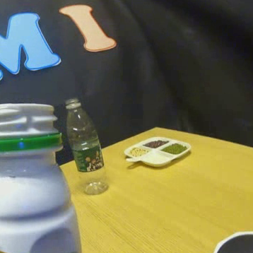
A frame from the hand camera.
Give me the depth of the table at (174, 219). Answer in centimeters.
33.1 cm
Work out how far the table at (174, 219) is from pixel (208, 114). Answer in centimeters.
82.8 cm
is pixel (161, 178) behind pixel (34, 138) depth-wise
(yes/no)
Yes
